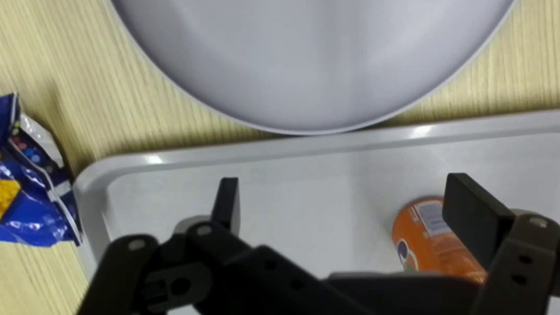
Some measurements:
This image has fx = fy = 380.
- Compute the depth of the orange can located at column 423, row 235 in camera coordinates. Use centimeters. Number only.
= 25.2
- How far from the orange can located at column 423, row 235 is the surface at column 223, row 92, in centimeters? Number only.
= 16.4
- Check: the surface at column 175, row 164 nearer than 10 centimeters to camera? Write 1 for yes and 0 for no.
= 0
- I'm wondering how far the surface at column 452, row 13 is from the surface at column 438, row 225. Use centimeters. Number only.
= 13.6
- What depth would a depth sensor at the camera report for the surface at column 438, row 225, in centimeters? Number only.
= 25.4
- depth from camera for the surface at column 421, row 147
Use centimeters. Number only.
= 27.6
